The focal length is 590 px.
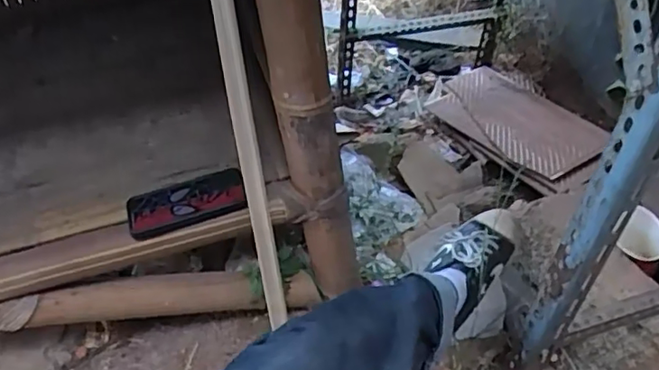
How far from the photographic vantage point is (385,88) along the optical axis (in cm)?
147.9

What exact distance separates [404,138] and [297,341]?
2.609 ft

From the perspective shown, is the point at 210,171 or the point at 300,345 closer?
the point at 300,345

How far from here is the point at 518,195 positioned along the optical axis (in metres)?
1.162

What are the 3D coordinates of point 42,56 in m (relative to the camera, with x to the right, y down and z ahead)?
(-0.596, -0.267, 1.217)

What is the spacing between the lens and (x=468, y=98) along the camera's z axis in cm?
137.4

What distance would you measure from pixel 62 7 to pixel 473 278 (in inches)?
42.51

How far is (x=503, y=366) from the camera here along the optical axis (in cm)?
87.8

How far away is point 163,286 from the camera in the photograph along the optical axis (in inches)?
34.65

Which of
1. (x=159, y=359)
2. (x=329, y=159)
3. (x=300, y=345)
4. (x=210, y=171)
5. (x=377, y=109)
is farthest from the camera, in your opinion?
(x=377, y=109)

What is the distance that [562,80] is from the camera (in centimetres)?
140.1

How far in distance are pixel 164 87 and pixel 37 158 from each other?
25.1cm

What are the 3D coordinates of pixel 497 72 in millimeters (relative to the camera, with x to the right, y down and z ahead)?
(416, -278, 1448)

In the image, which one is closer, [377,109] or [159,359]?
[159,359]

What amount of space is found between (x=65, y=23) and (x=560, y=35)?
1.102 m

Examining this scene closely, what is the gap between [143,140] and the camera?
971 millimetres

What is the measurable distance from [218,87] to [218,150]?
14.9cm

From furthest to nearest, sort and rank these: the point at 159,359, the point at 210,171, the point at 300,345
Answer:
the point at 159,359
the point at 210,171
the point at 300,345

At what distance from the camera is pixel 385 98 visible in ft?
4.788

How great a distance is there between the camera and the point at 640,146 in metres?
0.525

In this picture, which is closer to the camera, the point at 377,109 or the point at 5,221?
the point at 5,221

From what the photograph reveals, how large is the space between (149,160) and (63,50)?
462mm

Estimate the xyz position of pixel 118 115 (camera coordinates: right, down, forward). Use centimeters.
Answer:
(-37.5, -12.5, 104.3)
